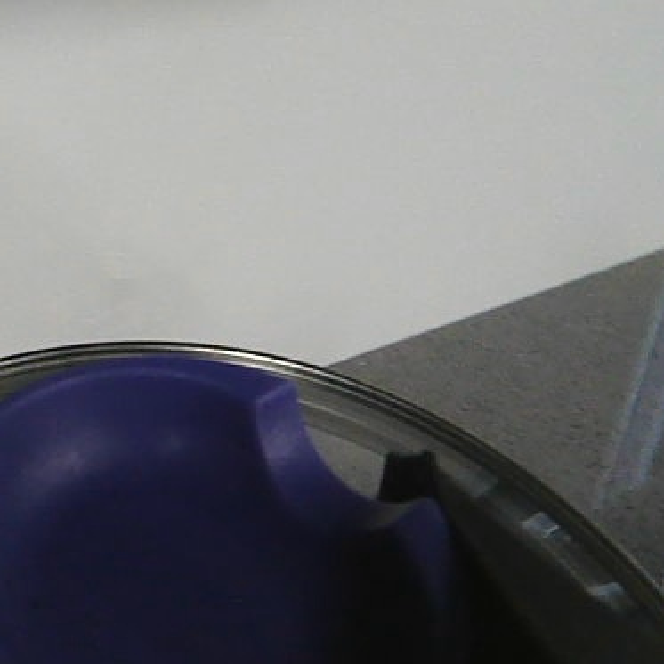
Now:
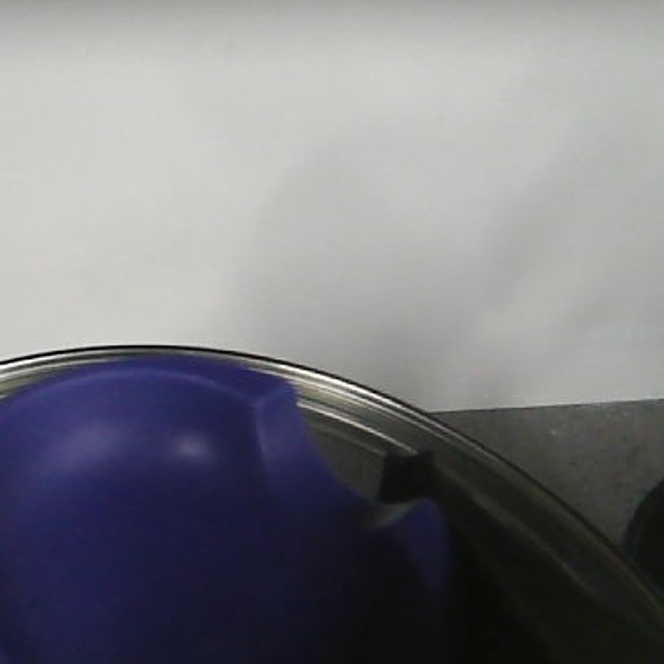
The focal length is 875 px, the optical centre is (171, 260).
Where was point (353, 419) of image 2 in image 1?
moved
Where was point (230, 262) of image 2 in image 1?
out of view
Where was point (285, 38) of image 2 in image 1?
out of view
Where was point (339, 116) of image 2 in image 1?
out of view
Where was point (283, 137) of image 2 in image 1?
out of view
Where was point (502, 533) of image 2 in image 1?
on the gripper
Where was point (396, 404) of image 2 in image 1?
moved
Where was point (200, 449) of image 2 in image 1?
moved
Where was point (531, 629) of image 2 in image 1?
on the gripper
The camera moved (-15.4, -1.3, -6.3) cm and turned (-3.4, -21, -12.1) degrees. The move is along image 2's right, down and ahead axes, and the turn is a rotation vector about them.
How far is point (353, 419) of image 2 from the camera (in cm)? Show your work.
Same point in image 1: it moved, so can't triangulate
Estimated depth ≈ 17.4 cm
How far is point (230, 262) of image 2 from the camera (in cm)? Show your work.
Same point in image 1: out of view, so can't triangulate
Estimated depth ≈ 44.4 cm
